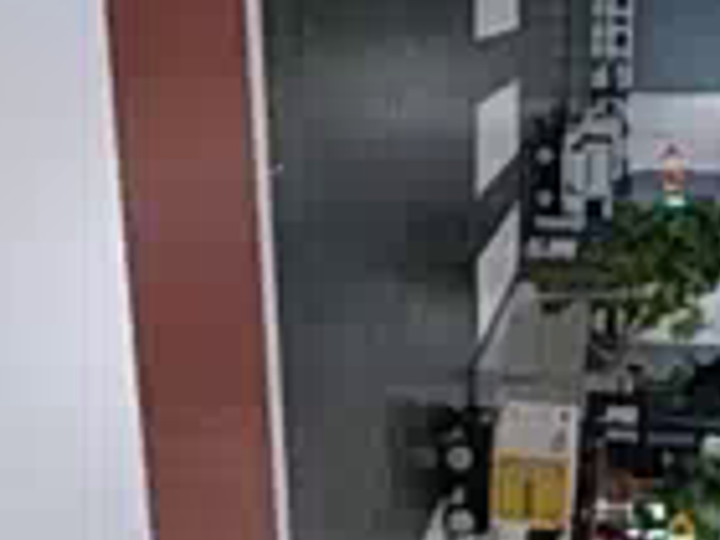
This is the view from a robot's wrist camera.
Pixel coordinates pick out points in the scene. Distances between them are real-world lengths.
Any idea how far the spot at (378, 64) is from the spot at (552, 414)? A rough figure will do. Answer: Approximately 2.3 m
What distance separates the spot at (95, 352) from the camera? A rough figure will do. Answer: Approximately 0.5 m
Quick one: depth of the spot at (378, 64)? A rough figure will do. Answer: Approximately 4.4 m
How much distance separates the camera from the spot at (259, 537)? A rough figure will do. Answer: Approximately 3.3 m
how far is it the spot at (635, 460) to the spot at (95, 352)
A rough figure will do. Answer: Approximately 13.1 m
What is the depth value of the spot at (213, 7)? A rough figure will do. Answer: Approximately 2.8 m
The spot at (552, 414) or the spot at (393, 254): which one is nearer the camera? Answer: The spot at (393, 254)
